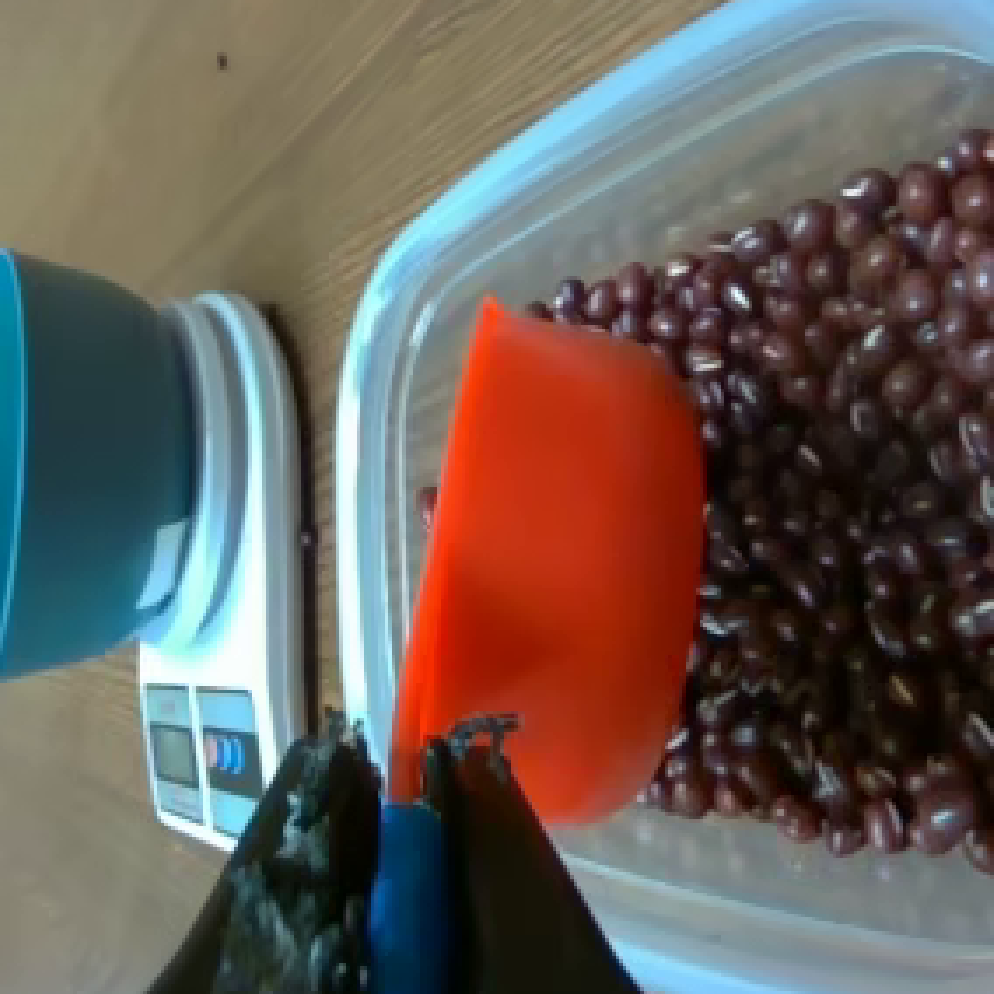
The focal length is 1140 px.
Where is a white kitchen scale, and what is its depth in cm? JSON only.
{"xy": [218, 656], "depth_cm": 43.1}
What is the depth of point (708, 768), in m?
0.179
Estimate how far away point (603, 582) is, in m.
0.120
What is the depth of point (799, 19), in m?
0.129
